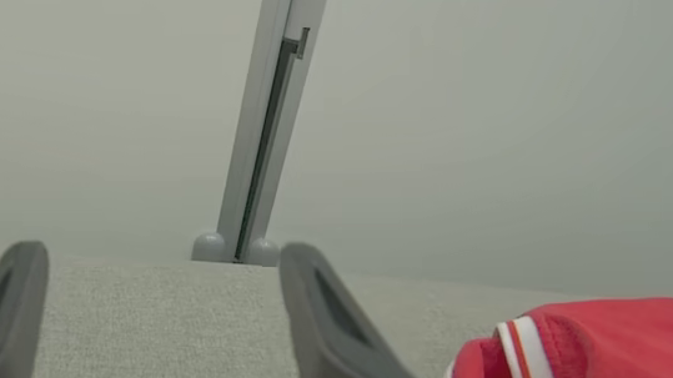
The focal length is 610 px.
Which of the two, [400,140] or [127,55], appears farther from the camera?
[400,140]

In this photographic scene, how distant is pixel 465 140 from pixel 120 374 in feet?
1.93

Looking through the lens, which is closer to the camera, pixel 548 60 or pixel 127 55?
pixel 127 55

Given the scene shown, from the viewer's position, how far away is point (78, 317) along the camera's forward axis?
0.33 metres

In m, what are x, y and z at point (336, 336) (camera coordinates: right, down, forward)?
(0.000, 0.021, 0.086)

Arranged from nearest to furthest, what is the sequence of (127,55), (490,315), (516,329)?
(516,329) < (490,315) < (127,55)

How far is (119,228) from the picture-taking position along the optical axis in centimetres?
70.9

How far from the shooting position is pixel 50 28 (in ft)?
1.96

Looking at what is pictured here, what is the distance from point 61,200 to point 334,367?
67.1cm

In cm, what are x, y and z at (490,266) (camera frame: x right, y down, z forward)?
(20.2, 10.7, 89.1)

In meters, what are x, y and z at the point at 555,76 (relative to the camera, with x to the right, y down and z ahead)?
(0.249, -0.130, 0.800)

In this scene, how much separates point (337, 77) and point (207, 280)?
0.36 meters

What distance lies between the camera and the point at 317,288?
0.314 feet

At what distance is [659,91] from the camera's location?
849 mm

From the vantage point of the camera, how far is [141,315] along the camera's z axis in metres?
0.35

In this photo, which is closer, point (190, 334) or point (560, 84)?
point (190, 334)

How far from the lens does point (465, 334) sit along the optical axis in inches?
16.91

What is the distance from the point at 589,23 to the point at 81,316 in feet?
2.21

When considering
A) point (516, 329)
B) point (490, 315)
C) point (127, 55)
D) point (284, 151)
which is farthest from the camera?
point (284, 151)

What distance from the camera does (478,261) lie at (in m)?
0.88

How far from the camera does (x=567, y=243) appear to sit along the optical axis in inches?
35.80

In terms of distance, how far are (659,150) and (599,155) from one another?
0.269 feet

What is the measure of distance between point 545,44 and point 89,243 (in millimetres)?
582
